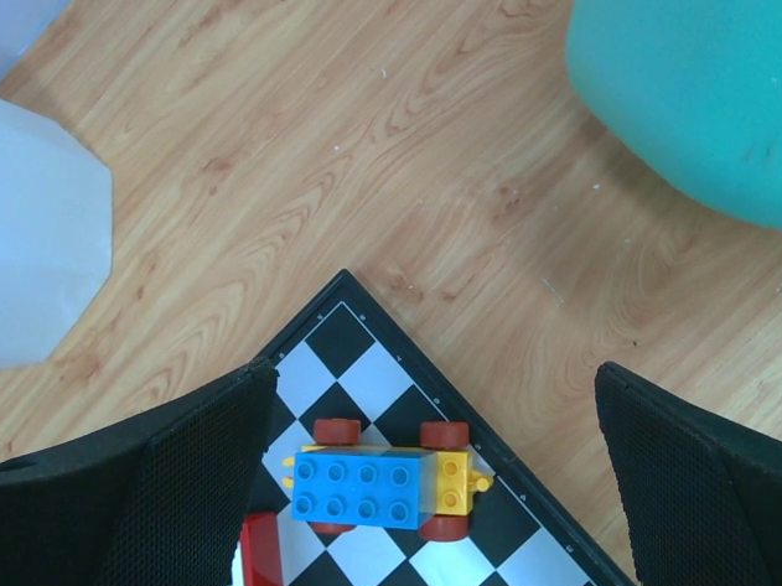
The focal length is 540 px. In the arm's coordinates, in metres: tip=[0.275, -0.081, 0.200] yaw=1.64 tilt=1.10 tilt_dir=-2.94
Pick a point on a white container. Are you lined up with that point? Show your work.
White container: at (4, 185)
Going straight down, the gripper lands at: (516, 396)
Error right in the image ≈ -0.320 m
Error up in the image ≈ 0.129 m
Image right, in the arm's axes = (cos(yaw), sin(yaw)) = (cos(1.64), sin(1.64)) = (-0.069, 0.998)
Image up, in the arm's axes = (-sin(yaw), cos(yaw)) = (-0.998, -0.069)
Move = error right × image right + error up × image up = -0.320 × (-0.069, 0.998) + 0.129 × (-0.998, -0.069) = (-0.107, -0.328) m
New position = tip + move = (0.275, -0.081) + (-0.107, -0.328) = (0.168, -0.409) m
Distance to move = √((-0.107)² + (-0.328)²) = 0.345 m
Lined up (within 0.02 m)? 0.345 ≥ 0.02, so no
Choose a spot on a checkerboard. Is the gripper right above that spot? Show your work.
Checkerboard: at (358, 374)
Going straight down, the gripper lands at: (516, 396)
Error right in the image ≈ -0.094 m
Error up in the image ≈ 0.012 m
Image right, in the arm's axes = (cos(yaw), sin(yaw)) = (cos(1.64), sin(1.64)) = (-0.069, 0.998)
Image up, in the arm's axes = (-sin(yaw), cos(yaw)) = (-0.998, -0.069)
Move = error right × image right + error up × image up = -0.094 × (-0.069, 0.998) + 0.012 × (-0.998, -0.069) = (-0.005, -0.095) m
New position = tip + move = (0.275, -0.081) + (-0.005, -0.095) = (0.270, -0.176) m
Distance to move = √((-0.005)² + (-0.095)²) = 0.095 m
Lined up (within 0.02 m)? 0.095 ≥ 0.02, so no
